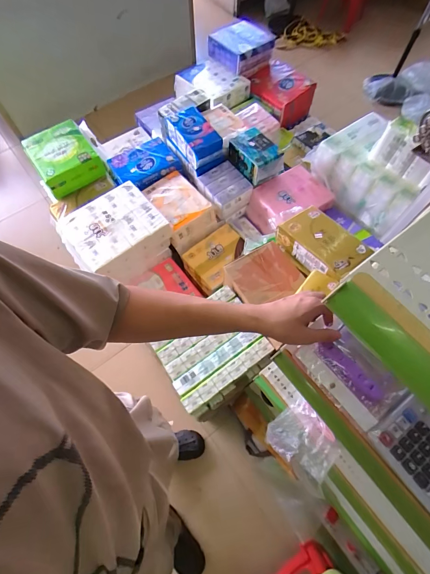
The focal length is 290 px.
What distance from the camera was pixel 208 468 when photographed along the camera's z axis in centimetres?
136.3

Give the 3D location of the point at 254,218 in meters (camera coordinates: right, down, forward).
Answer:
(0.191, -0.332, 1.420)

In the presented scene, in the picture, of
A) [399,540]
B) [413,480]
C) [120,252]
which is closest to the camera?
[413,480]

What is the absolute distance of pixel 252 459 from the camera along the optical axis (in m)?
1.298

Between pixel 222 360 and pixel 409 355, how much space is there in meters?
0.721

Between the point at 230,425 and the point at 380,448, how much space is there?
3.462 feet

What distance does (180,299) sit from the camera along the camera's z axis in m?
0.442

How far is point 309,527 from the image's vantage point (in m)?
1.149

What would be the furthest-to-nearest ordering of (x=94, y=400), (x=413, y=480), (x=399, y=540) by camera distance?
(x=399, y=540) > (x=413, y=480) > (x=94, y=400)

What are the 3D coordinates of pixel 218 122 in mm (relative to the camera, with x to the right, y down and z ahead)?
(16, -804, 1440)

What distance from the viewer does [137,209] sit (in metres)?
1.185

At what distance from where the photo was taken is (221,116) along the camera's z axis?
4.744ft

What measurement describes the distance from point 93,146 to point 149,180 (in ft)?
1.476

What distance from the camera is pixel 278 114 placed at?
181.3cm

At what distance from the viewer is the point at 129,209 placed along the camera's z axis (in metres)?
1.197

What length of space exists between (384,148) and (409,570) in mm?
1288

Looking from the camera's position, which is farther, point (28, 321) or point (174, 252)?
point (174, 252)

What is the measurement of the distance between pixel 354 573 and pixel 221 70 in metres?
2.609

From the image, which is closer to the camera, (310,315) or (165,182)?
(310,315)

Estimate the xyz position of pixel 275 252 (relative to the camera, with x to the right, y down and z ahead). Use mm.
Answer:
(218, -123, 1062)

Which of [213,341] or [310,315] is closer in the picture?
[310,315]

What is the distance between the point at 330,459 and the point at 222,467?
91.2 cm

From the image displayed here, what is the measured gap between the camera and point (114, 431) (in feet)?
1.236
